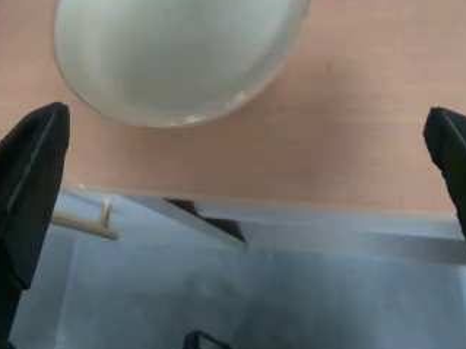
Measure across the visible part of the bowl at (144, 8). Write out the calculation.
Real span ≈ 13.6 cm
Edge pixels: (57, 8), (306, 8)
Span in the image = 306 - 57 = 249 px
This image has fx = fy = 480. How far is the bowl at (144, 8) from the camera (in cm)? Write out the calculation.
Distance = focal length * real span / span in the image = 480 * 13.6 / 249 = 26.2 cm
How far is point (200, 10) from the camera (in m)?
0.265
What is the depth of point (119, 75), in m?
0.260
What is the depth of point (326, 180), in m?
0.212
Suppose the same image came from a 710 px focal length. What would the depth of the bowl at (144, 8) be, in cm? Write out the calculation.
Distance = focal length * real span / span in the image = 710 * 13.6 / 249 = 38.8 cm
